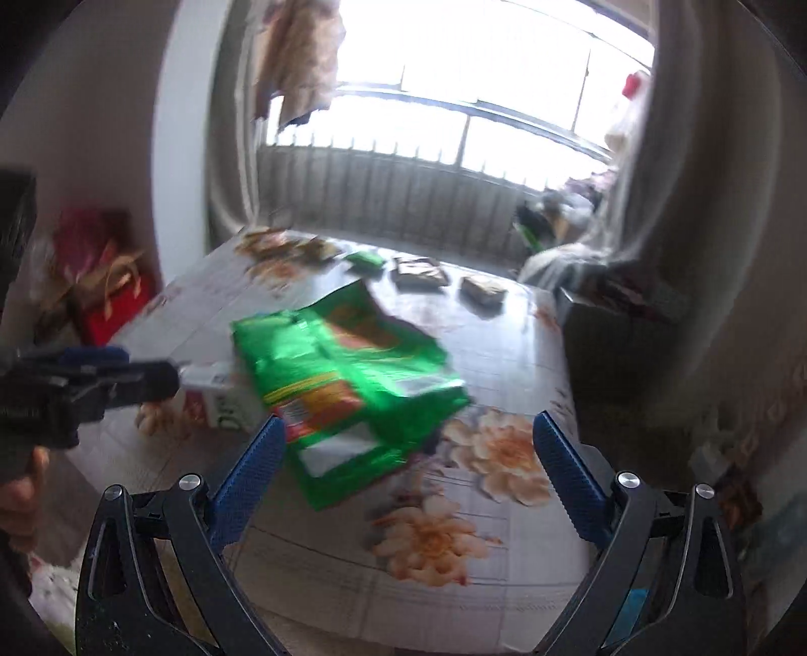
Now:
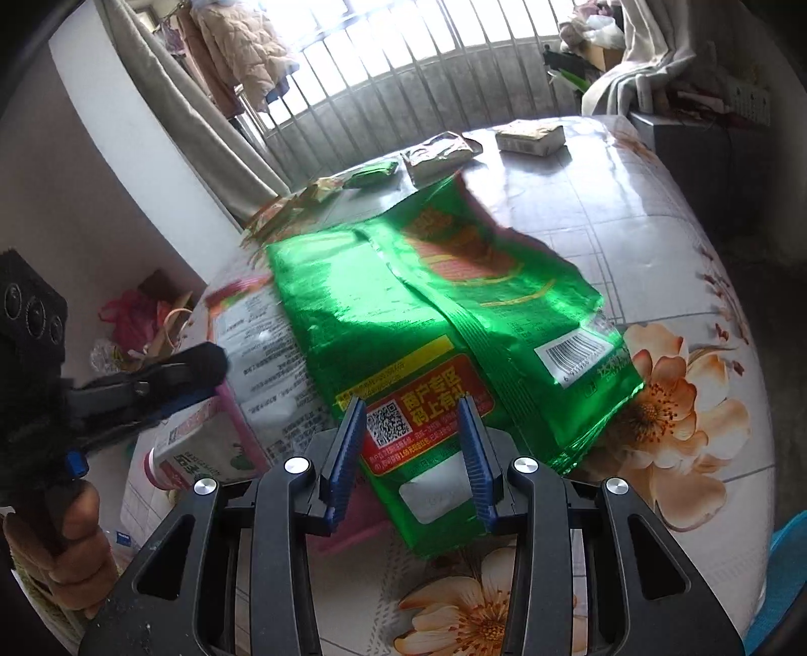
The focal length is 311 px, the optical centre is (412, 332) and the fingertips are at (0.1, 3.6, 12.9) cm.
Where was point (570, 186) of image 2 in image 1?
[495, 332]
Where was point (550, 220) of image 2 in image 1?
[479, 349]
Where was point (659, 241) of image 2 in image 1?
[537, 380]
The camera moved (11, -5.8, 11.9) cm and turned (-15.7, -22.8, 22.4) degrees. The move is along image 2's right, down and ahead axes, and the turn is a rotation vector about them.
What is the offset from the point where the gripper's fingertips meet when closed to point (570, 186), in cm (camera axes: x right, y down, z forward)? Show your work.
Match in image 1: (495, 332)
Lens distortion: too large to triangulate
Depth ≈ 23.9 cm
Right of the camera ≈ 14.7 cm
Down from the camera ≈ -13.6 cm
From the fingertips = (right, down, depth) - fingertips = (14.7, -13.6, 23.9) - (0.1, 3.6, 12.9) = (14.6, -17.2, 11.0) cm
If I closed now, would that point be between the fingertips? no
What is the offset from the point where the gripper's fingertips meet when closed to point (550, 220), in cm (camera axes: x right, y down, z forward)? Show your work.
Match in image 1: (479, 349)
Lens distortion: too large to triangulate
Depth ≈ 22.2 cm
Right of the camera ≈ 11.1 cm
Down from the camera ≈ -9.0 cm
From the fingertips = (right, down, depth) - fingertips = (11.1, -9.0, 22.2) - (0.1, 3.6, 12.9) = (11.0, -12.6, 9.3) cm
If I closed now, would that point be between the fingertips? no
